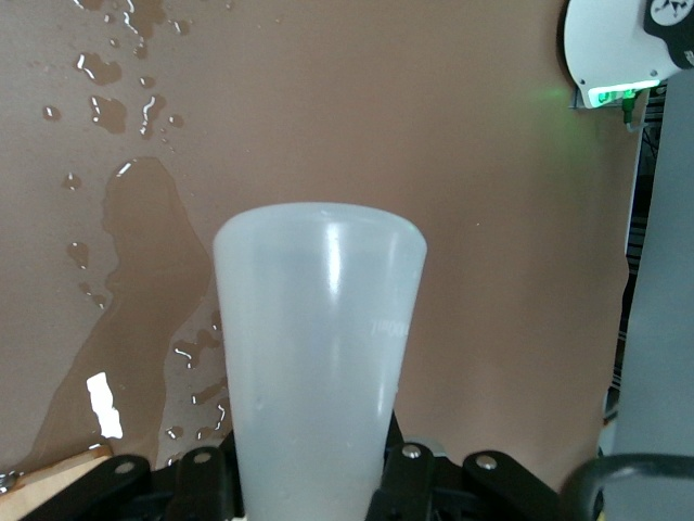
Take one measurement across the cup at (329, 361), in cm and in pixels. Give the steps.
True size: about 5.2 cm
Endpoints: (227, 361), (400, 361)
Size in the image = 400 - 227 = 173 px
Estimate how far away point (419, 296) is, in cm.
50.0
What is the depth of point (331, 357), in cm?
11.6
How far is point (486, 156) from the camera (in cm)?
50.7
